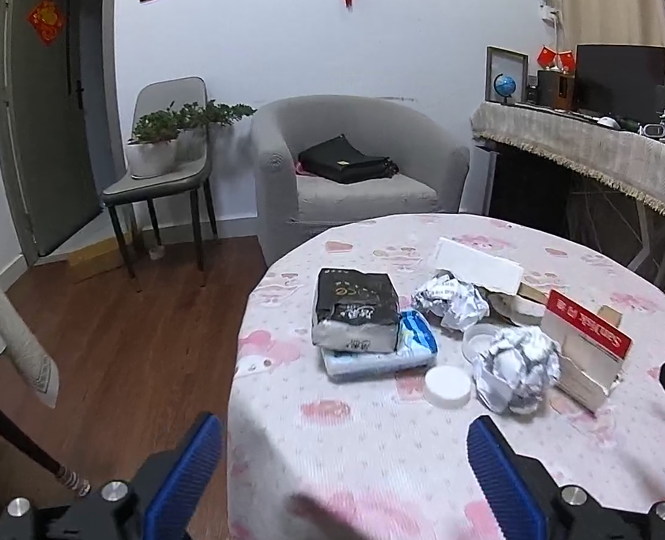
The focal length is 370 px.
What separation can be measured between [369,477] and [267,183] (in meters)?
0.980

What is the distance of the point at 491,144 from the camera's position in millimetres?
1554

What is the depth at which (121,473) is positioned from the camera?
25.54 inches

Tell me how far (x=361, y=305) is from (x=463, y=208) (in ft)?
5.748

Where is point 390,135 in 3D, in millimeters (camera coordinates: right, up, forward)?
(230, 558, 1430)

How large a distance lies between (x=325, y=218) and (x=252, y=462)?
97.1cm

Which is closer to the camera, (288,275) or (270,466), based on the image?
(270,466)

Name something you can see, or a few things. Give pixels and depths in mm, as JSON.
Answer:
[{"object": "black packet", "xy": [355, 312], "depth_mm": 229}, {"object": "white lid", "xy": [448, 385], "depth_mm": 211}, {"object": "blue wipes pack", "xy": [400, 356], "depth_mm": 226}]

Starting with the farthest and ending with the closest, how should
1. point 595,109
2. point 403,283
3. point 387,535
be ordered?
point 595,109, point 403,283, point 387,535

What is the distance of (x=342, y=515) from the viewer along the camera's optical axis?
0.146m

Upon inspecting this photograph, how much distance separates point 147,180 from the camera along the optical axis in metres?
1.255

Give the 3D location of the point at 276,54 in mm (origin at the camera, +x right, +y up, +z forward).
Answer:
(-252, 971, 1435)

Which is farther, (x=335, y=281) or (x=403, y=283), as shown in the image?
(x=403, y=283)

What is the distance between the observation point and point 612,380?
0.189 m

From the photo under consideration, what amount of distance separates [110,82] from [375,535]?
6.398ft

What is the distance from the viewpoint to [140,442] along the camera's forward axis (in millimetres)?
734

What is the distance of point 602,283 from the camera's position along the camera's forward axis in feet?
1.130

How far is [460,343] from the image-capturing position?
0.261 metres
